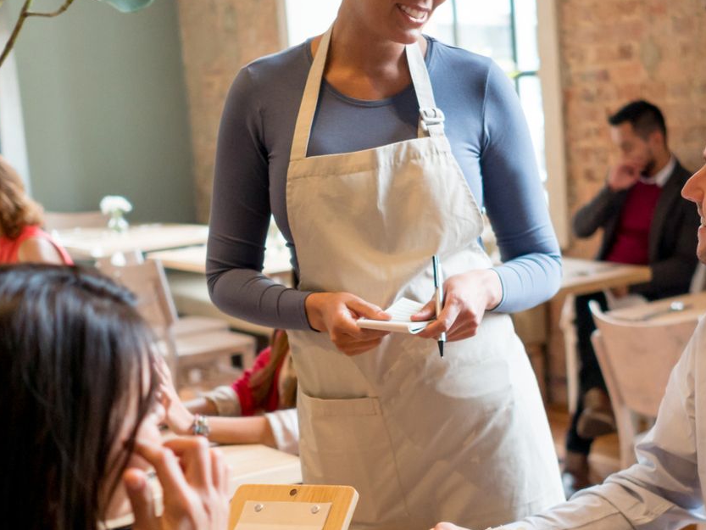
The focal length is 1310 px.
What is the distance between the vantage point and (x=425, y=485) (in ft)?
6.71

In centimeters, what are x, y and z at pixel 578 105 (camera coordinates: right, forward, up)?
(99, 570, 70)

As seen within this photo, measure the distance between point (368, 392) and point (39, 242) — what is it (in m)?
2.77

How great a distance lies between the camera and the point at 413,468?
6.71ft

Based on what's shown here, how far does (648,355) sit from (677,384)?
5.41 ft

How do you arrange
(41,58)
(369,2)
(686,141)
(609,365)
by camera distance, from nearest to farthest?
(369,2)
(609,365)
(686,141)
(41,58)

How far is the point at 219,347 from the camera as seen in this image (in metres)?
5.80

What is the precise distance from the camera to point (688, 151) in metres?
5.21

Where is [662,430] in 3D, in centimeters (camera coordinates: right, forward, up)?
(43, 180, -23)

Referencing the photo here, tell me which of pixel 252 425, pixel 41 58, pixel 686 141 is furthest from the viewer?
pixel 41 58

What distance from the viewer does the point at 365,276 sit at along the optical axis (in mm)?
2069

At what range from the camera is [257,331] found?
6.38 m

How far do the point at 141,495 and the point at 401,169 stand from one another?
1.06m

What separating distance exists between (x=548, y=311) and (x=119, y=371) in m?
5.03

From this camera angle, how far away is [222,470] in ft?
3.62

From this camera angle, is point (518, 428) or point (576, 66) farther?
point (576, 66)

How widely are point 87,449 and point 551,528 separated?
2.75 ft

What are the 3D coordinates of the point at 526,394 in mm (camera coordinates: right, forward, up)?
(284, 2113, -212)

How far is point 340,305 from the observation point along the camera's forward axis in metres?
1.94

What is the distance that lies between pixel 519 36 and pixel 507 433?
4.69 metres

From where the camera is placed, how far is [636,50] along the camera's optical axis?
533 centimetres

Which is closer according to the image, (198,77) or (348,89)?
(348,89)
